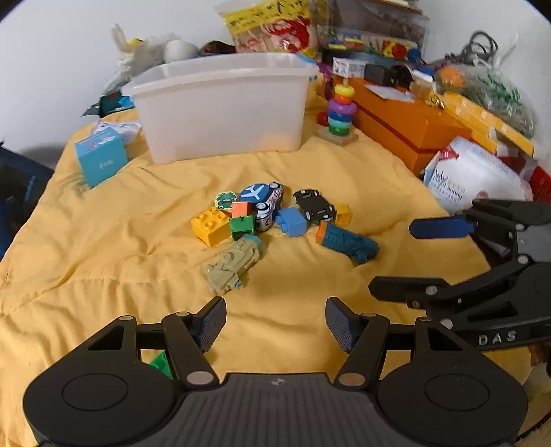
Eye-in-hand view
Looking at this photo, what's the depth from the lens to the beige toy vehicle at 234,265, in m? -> Approx. 0.224 m
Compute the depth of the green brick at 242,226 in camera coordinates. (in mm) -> Approx. 236 mm
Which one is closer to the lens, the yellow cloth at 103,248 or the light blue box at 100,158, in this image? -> The yellow cloth
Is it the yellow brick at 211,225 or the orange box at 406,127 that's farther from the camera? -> The orange box
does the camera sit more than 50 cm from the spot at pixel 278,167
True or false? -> False
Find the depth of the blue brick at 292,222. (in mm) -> Approx. 255 mm
